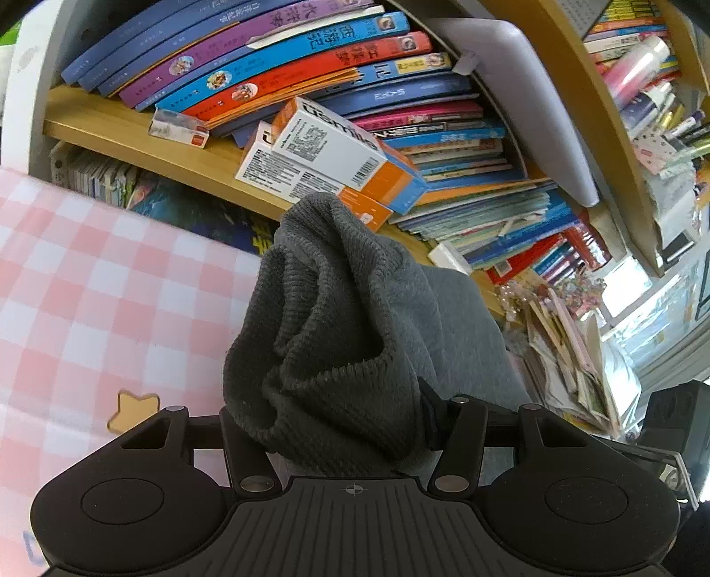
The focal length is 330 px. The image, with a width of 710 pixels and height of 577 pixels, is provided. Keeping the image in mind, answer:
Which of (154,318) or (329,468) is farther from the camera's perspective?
(154,318)

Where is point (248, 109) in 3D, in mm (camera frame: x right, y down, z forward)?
(-91, -168, 236)

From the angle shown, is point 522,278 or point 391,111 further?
point 522,278

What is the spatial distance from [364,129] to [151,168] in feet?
0.638

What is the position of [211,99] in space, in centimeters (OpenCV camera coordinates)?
(-12.8, -18.3, 23.2)

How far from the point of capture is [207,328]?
0.203 metres

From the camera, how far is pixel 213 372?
18.8cm

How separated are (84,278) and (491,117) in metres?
0.379

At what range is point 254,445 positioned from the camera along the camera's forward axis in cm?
7.8

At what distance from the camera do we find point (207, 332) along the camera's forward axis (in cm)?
20.2

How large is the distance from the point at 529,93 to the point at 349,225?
21.3cm

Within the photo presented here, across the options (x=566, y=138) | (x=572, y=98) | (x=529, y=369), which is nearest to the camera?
(x=566, y=138)

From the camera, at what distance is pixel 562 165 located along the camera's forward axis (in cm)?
25.1

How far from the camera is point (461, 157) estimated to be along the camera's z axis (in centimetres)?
32.6

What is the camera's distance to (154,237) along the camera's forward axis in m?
0.212

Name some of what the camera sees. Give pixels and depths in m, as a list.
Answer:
- grey garment (377, 310): 0.098 m

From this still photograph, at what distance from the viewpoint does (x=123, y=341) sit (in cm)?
15.9

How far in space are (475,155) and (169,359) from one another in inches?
13.91
